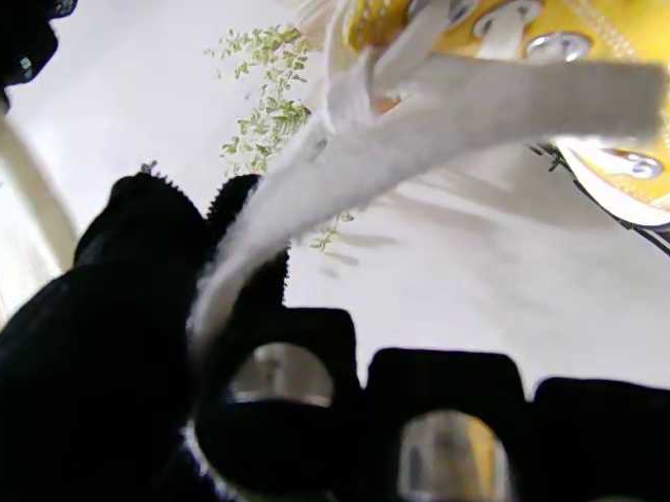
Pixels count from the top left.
Input: Looking at this photo, is the spot at pixel 461,422 or the spot at pixel 639,344 farther from where the picture was taken?
Output: the spot at pixel 639,344
Input: Which is farther away in this picture, the spot at pixel 45,336 or the spot at pixel 394,208?
Output: the spot at pixel 394,208
Input: what depth is the spot at pixel 95,201 at
Measure in centimetres. Roughly is fine. Write numbers in words.
Output: sixty centimetres
Input: Tell me how far into the scene the spot at pixel 239,395 sits, measured from the camera. Measure in centimetres. Roughly is fine. Write numbers in words.
Output: seven centimetres
Input: Guess how far the spot at pixel 547,281 is from the lens. Measure in centimetres. Roughly is fine. Write numbers in words.
Output: forty-three centimetres
Input: how far away is the spot at pixel 239,395 from the spot at pixel 394,208
Measure in centimetres. Roughly is fine. Write numbers in words.
Output: forty-three centimetres
